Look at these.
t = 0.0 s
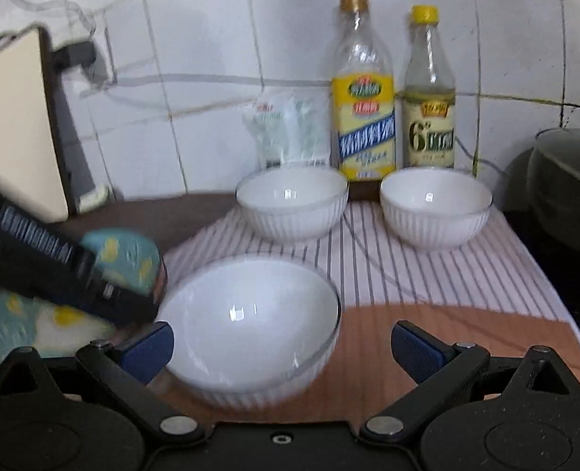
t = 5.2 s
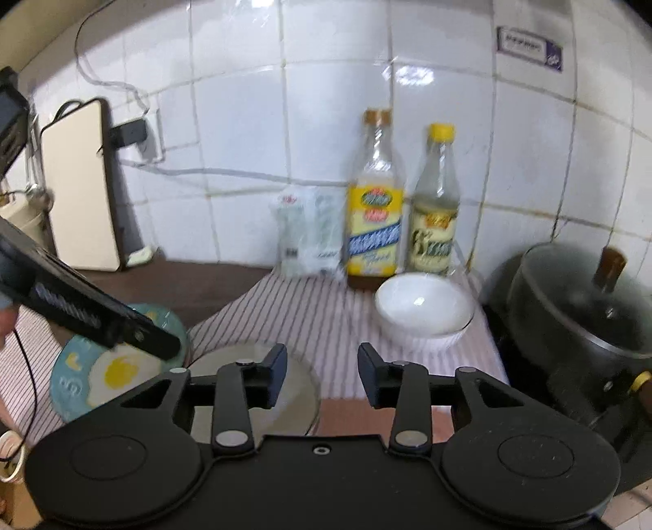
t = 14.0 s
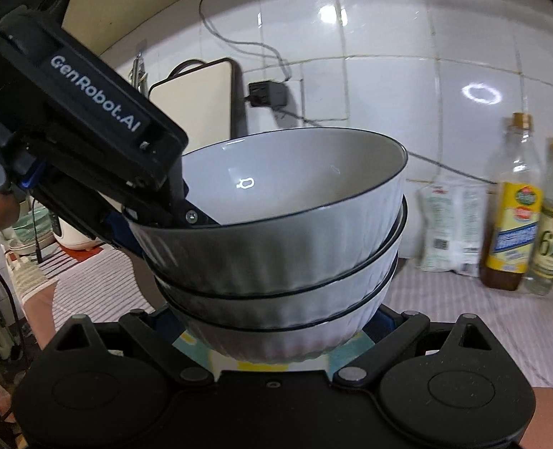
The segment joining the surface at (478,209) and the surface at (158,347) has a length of 44.0 cm.
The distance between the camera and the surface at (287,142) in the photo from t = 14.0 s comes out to 14.6 cm.
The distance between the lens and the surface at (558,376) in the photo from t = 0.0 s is 6.3 cm.
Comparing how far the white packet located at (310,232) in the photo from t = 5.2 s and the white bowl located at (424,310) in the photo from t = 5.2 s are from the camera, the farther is the white packet.
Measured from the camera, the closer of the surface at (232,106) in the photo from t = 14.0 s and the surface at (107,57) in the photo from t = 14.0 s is the surface at (232,106) in the photo from t = 14.0 s.
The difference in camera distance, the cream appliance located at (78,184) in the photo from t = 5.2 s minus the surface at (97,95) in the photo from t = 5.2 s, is 6.2 cm.
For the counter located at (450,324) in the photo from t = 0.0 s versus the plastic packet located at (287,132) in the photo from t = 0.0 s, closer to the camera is the counter.
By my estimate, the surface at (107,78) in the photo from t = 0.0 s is 45.4 cm from the camera.
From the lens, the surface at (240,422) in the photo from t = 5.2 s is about 6.2 cm away.
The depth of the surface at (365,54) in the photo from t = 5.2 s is 32.9 cm.
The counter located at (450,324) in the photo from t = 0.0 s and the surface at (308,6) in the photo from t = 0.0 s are 40.6 cm apart.
